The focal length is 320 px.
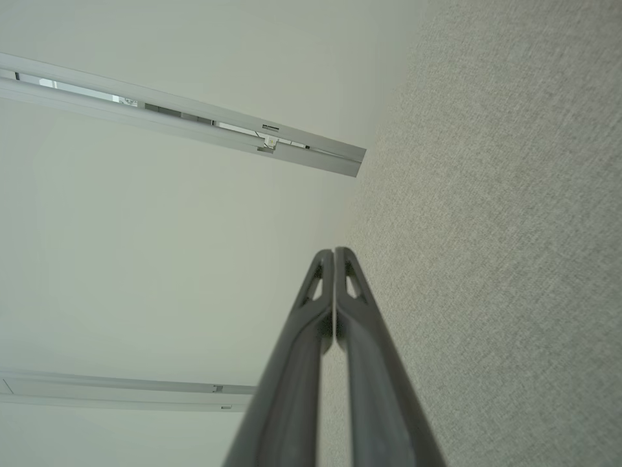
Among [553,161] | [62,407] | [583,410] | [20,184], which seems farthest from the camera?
[62,407]

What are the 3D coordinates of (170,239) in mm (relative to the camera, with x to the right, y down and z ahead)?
(-370, 16, 851)

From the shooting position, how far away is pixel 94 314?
98.7 cm

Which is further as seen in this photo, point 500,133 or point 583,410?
point 500,133

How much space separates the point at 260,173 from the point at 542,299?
680 mm

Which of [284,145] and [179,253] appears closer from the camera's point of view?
[284,145]

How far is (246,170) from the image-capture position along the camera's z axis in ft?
2.480

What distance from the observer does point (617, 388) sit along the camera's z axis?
113 mm

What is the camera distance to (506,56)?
7.61 inches

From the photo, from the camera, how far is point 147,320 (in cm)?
102.2

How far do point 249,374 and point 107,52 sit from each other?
1.092 meters

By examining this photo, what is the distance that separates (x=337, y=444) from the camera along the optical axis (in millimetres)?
326

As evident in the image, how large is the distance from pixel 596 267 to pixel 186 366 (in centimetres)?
127.6

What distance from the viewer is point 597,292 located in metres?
0.125

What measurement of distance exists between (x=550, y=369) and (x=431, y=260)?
0.101m

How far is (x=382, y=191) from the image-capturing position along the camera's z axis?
33.1 cm

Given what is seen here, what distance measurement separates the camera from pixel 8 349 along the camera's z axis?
3.220 feet

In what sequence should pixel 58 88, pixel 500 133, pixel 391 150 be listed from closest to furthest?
pixel 500 133, pixel 391 150, pixel 58 88

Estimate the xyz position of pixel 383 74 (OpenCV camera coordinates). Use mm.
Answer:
(151, -330, 650)

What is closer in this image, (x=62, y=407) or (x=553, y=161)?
(x=553, y=161)

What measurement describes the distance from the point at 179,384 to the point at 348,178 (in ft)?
3.385

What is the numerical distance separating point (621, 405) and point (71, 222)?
100.0cm

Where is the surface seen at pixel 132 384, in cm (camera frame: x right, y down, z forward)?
(-66.5, 56.5, 119.6)
